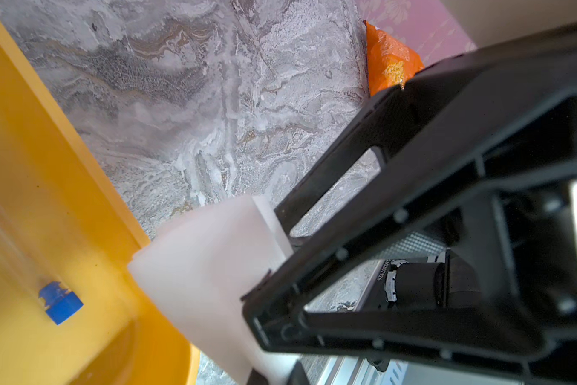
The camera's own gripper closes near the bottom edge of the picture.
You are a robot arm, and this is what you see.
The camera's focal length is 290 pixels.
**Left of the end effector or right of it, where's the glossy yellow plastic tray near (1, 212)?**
left

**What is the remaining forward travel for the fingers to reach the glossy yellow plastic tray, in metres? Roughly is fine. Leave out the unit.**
0.08

